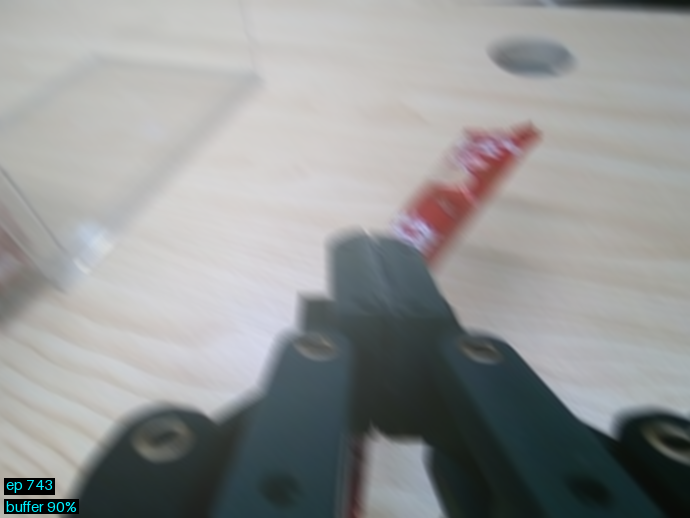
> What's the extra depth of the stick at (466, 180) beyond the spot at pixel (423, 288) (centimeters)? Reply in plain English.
Taking the spot at pixel (423, 288) as the reference, the stick at (466, 180) is farther away by 6.6 centimeters.
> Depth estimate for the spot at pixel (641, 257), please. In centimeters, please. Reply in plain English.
The distance between the lens and the spot at pixel (641, 257) is 19.0 centimeters.
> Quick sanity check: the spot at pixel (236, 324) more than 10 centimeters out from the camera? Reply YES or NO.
YES
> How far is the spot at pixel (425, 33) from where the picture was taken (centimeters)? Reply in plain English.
The camera sees the spot at pixel (425, 33) at a depth of 34.3 centimeters.
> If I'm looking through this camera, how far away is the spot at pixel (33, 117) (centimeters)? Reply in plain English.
The camera sees the spot at pixel (33, 117) at a depth of 30.3 centimeters.
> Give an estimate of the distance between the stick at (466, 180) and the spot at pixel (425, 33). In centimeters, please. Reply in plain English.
The straight-line distance between the stick at (466, 180) and the spot at pixel (425, 33) is 23.3 centimeters.
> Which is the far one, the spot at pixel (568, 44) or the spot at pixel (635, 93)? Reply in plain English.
Given the spot at pixel (568, 44) and the spot at pixel (635, 93), the farther one from the lens is the spot at pixel (568, 44).
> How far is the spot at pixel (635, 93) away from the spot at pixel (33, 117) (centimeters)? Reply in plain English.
In the real scene, the spot at pixel (635, 93) and the spot at pixel (33, 117) are separated by 37.3 centimeters, point to point.
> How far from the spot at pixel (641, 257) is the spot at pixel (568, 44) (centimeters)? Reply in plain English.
The spot at pixel (568, 44) and the spot at pixel (641, 257) sit about 19.2 centimeters from each other.
